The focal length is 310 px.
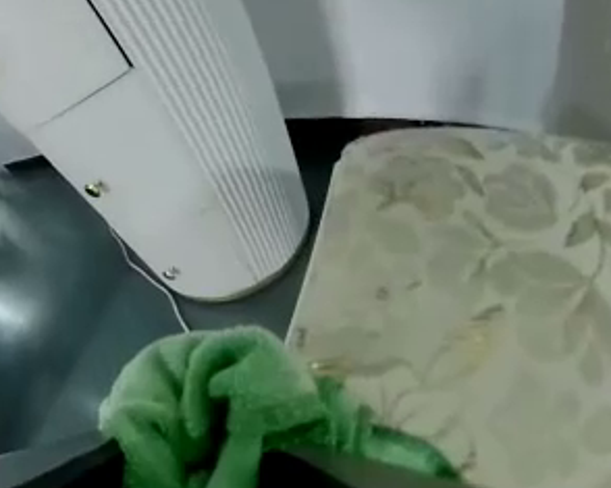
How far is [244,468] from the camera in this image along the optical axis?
74 millimetres

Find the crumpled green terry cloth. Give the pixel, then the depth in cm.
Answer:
(217,412), 8.4 cm

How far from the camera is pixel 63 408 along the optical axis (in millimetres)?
504

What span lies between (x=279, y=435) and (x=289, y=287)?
544 mm

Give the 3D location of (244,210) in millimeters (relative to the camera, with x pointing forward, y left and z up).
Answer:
(487, 93, 53)

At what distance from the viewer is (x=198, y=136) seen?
0.369 meters

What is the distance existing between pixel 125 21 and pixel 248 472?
0.365 m

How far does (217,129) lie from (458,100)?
1.859 ft

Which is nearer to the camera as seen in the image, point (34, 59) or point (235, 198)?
point (34, 59)

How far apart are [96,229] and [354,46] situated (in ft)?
2.970

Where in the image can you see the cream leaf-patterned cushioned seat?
(562, 314)

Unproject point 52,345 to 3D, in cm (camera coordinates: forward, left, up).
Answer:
(61.7, 65.0, -26.8)

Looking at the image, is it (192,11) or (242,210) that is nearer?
(192,11)

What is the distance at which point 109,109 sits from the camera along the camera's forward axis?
29.0cm

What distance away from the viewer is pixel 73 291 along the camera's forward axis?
2.384ft

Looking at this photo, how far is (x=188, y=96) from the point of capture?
335 millimetres

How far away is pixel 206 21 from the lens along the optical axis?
1.034 ft

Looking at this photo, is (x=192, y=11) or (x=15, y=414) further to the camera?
(x=15, y=414)

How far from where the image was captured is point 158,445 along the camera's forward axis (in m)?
0.071
